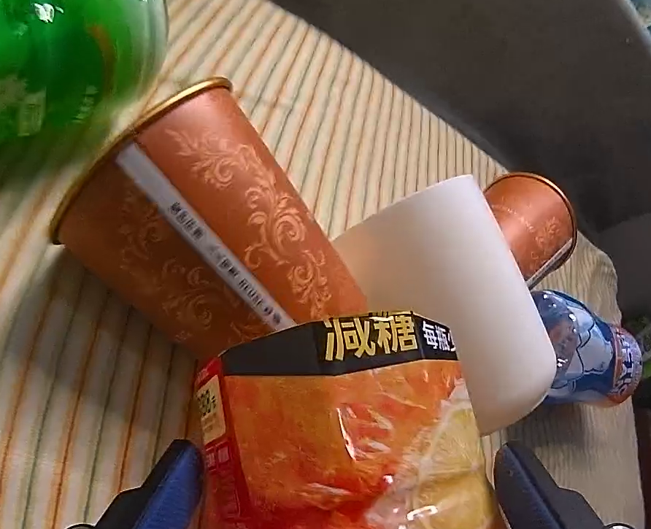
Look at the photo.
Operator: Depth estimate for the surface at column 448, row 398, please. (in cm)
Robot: 9.8 cm.
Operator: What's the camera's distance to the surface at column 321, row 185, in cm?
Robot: 22.7 cm.
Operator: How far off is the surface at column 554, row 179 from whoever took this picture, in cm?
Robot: 45.7 cm.
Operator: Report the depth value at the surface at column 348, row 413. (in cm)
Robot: 8.9 cm.
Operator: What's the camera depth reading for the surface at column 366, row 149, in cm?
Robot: 26.5 cm.
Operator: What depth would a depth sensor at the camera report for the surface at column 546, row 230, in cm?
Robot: 23.7 cm.
